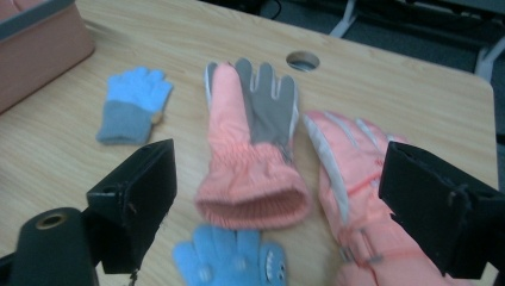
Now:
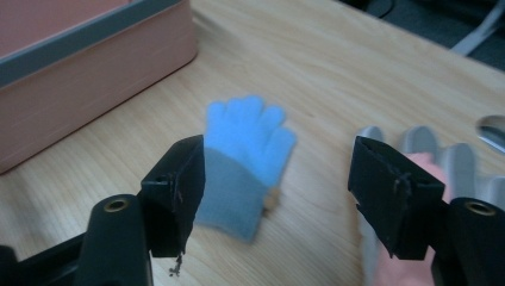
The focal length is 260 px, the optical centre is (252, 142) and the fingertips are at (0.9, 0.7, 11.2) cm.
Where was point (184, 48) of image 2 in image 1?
[81, 43]
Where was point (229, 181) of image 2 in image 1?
[126, 113]
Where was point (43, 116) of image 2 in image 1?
out of view
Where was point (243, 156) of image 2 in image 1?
[135, 99]
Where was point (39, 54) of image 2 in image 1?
out of view
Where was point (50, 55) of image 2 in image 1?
out of view
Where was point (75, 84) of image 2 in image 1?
out of view
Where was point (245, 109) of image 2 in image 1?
[135, 75]
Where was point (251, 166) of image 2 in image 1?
[141, 104]
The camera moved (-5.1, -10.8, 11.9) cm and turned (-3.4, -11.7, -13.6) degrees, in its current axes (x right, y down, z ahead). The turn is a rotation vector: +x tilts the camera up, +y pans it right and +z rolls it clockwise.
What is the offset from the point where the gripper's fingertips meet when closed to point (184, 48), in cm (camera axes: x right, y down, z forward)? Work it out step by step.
Match in image 1: (81, 43)
Lens distortion: small
Without the rotation = (81, 43) rotated by (3.4, 11.7, 13.6) degrees = (172, 6)
Disparity in y = 6 - 48 = -42 px
Pixels from centre = 6 - 142 = -136 px
Depth = (focal length * move down - pixels from centre * move ahead) / disparity = (260 * (-10.8) - (-136) * 11.9) / (-42) = (-2808 - (-1618.4)) / (-42) = -1189.6 / (-42) = 28.3 cm
Right of the camera = (x - centre x) * depth / focal length = (184 - 252) * 28.3 / 260 = -7.4 cm
Down from the camera = (y - centre y) * depth / focal length = (48 - 142) * 28.3 / 260 = -10.2 cm
Offset = (right, down, depth) - fingertips = (-7.4, -10.2, 28.3) - (0.9, 0.7, 11.2) = (-8.3, -10.9, 17.1) cm
Would the fingertips close on that exact spot? no
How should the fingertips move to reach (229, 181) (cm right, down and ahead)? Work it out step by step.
Match in image 1: (126, 113)
Lens distortion: small
Without the rotation = (126, 113) rotated by (3.4, 11.7, 13.6) degrees = (196, 79)
Disparity in y = 79 - 181 = -102 px
Pixels from centre = 79 - 142 = -63 px
Depth = (focal length * move down - pixels from centre * move ahead) / disparity = (260 * (-10.8) - (-63) * 11.9) / (-102) = (-2808 - (-749.7)) / (-102) = -2058.3 / (-102) = 20.2 cm
Right of the camera = (x - centre x) * depth / focal length = (229 - 252) * 20.2 / 260 = -1.8 cm
Down from the camera = (y - centre y) * depth / focal length = (181 - 142) * 20.2 / 260 = 3.0 cm
Offset = (right, down, depth) - fingertips = (-1.8, 3.0, 20.2) - (0.9, 0.7, 11.2) = (-2.7, 2.3, 9.0) cm
Would the fingertips close on that exact spot? no
